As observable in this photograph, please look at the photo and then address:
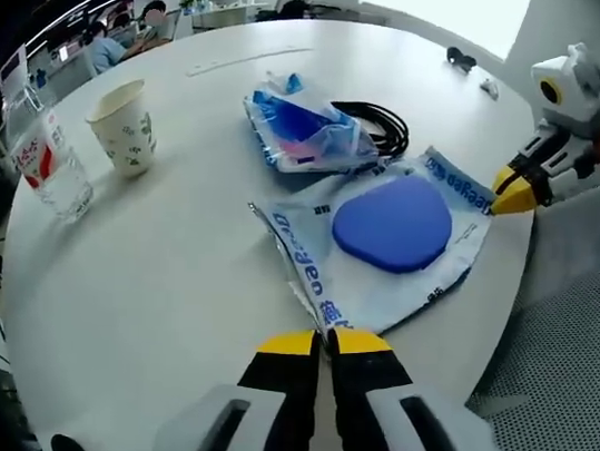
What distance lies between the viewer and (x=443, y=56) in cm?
77.9

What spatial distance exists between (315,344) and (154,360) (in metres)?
0.110

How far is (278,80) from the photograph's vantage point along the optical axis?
0.228 metres

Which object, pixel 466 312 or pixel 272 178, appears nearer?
pixel 466 312

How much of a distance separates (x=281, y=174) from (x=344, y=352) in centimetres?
15.8

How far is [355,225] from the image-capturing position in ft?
0.539

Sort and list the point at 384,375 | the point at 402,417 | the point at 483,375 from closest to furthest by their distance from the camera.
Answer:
the point at 402,417
the point at 384,375
the point at 483,375

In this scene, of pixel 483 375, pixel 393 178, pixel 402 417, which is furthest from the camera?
pixel 393 178

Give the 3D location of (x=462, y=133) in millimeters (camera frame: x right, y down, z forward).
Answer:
(256, -151, 290)

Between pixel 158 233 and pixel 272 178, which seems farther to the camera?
pixel 272 178

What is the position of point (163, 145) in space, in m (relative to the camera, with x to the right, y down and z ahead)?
(-0.156, -0.090, 0.223)

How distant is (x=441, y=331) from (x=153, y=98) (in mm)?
480

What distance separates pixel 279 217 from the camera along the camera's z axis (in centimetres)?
15.5

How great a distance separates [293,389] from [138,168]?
0.229 m

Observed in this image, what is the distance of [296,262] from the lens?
0.143m

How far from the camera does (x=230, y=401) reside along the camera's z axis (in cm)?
5.2

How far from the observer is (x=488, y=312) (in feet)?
0.451

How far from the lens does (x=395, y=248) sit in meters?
0.155

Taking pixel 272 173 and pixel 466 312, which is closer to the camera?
pixel 466 312

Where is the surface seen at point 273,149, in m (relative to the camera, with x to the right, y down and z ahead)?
(-0.022, -0.062, 0.187)

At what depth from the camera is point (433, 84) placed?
0.418 metres

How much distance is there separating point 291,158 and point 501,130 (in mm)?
500

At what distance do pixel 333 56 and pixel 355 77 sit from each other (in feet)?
0.458
